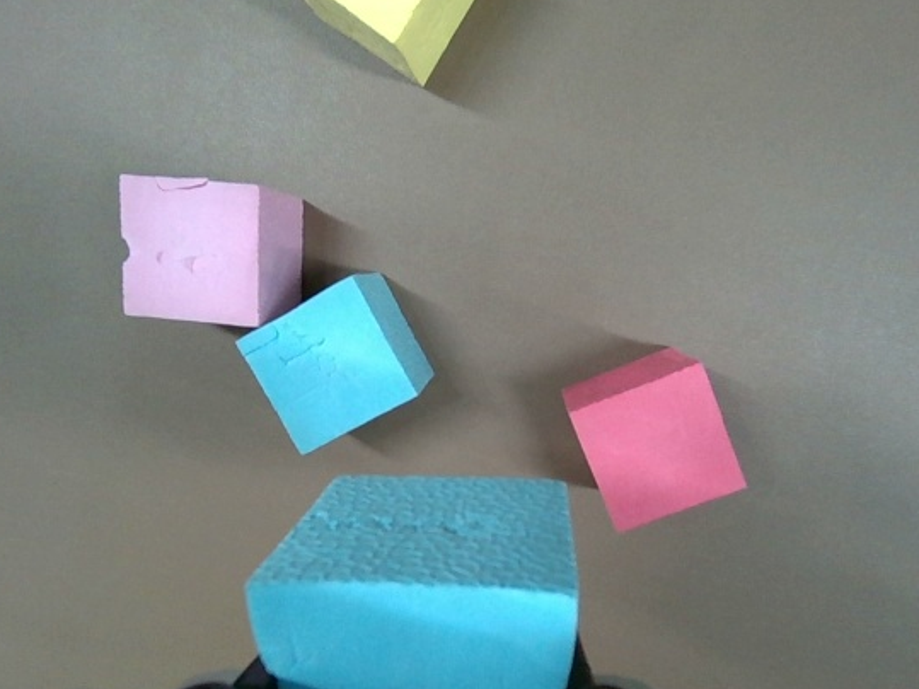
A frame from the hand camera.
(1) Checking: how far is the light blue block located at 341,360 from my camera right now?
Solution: Around 288 millimetres.
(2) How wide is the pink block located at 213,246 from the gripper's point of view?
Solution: Around 77 millimetres, I'd say.
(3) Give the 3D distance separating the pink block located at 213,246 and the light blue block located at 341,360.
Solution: My estimate is 72 millimetres.
